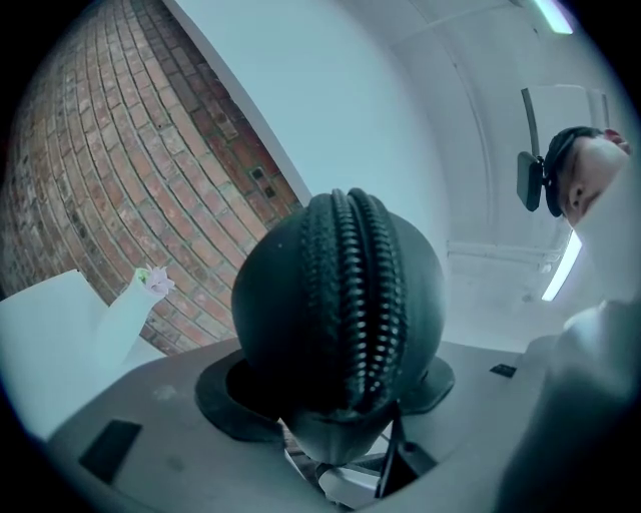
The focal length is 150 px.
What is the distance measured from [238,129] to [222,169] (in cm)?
16.0

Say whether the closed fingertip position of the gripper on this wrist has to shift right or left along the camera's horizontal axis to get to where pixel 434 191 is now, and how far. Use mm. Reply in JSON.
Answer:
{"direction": "right", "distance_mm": 980}

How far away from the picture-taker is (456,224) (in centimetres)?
162.5

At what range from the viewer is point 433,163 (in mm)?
1089

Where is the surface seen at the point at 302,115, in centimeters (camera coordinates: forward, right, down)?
(37.1, -6.5, -43.9)

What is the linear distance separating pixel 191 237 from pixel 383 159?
826 millimetres

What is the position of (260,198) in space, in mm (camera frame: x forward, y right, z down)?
(480, -215, -196)

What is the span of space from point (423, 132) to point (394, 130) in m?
0.62

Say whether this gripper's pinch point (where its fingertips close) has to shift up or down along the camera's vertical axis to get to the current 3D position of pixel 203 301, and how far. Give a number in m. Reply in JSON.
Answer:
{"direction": "down", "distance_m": 0.093}

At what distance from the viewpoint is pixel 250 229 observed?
1.562 ft

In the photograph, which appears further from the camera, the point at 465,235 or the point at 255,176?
the point at 465,235

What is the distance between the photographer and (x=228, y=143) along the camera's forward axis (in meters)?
0.38

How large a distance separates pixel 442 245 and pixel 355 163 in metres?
1.53

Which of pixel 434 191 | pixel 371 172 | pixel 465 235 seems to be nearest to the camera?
pixel 371 172

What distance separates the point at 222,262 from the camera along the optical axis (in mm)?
434

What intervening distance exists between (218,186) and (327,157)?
35.8 centimetres

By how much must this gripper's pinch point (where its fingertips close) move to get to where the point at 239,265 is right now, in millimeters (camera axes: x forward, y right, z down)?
(358, -288, -23)

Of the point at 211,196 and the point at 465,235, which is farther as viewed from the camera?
the point at 465,235

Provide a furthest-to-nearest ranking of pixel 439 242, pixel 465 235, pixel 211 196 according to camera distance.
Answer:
pixel 465 235 → pixel 439 242 → pixel 211 196

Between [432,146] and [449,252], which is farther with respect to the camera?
[449,252]

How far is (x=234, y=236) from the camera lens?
0.45 m

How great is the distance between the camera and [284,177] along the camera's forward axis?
0.52 m

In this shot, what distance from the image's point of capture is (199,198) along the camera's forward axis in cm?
36.7

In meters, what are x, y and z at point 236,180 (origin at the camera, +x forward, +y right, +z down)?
(0.424, -0.282, -0.244)

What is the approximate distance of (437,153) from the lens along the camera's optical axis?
1.17 meters

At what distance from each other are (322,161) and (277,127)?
167mm

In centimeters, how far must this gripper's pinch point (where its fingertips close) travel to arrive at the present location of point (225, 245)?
46.4
